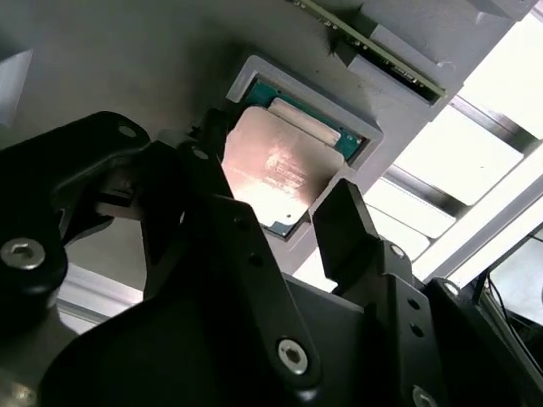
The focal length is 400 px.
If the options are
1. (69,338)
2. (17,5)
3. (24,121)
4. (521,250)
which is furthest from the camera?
(521,250)

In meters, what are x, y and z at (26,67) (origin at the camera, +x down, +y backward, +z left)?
(-0.050, -0.138, 0.089)

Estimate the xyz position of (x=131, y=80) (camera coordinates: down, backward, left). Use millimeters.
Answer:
(-46, -143, 52)

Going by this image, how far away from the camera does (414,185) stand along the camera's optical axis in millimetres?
184

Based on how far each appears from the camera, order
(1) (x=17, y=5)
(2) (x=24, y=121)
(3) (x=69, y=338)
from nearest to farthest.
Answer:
(3) (x=69, y=338), (1) (x=17, y=5), (2) (x=24, y=121)

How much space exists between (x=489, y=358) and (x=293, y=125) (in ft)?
0.301

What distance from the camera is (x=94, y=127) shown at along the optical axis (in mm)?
97

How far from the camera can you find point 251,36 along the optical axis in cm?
13.6

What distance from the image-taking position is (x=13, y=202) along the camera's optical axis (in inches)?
2.70

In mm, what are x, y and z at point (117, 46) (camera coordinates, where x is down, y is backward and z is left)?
(-56, -136, 55)

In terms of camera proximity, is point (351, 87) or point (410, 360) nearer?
point (410, 360)

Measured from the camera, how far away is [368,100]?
0.150m

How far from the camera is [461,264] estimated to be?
0.693ft

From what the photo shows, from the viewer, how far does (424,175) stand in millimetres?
180

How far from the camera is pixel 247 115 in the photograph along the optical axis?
0.138m

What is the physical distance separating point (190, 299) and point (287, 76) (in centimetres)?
8.6

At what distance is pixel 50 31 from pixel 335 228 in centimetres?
12.1

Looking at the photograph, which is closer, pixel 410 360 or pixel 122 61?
pixel 410 360

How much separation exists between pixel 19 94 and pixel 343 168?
5.07 inches

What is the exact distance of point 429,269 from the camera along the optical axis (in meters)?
0.213

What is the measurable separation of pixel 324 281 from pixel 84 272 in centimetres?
12.6

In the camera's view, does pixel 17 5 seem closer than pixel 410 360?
No

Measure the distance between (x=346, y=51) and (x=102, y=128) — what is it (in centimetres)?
7.8
